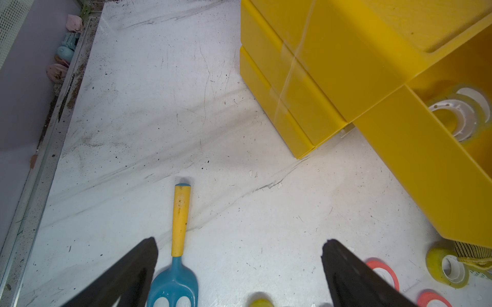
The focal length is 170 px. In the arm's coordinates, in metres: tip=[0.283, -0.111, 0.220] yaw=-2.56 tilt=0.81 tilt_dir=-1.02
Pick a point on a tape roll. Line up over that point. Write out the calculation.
Tape roll: at (444, 273)
Spot straight below the gripper: (237, 228)
Offset right in the image ≈ 0.315 m
Offset up in the image ≈ -0.060 m
Image right, in the arm's axes = (cos(yaw), sin(yaw)) = (cos(-2.56), sin(-2.56)) = (-0.836, -0.549)
Image up, in the arm's axes = (-sin(yaw), cos(yaw)) = (0.549, -0.836)
Move = offset right × image right + offset up × image up = 0.315 × (-0.836, -0.549) + (-0.060) × (0.549, -0.836) = (-0.296, -0.123) m
Goal = tip + move = (0.283, -0.111) + (-0.296, -0.123) = (-0.013, -0.234) m
Length of the move = √((-0.296)² + (-0.123)²) = 0.321 m
Lined up before the move (within 0.02 m)? 0.321 ≥ 0.02, so no
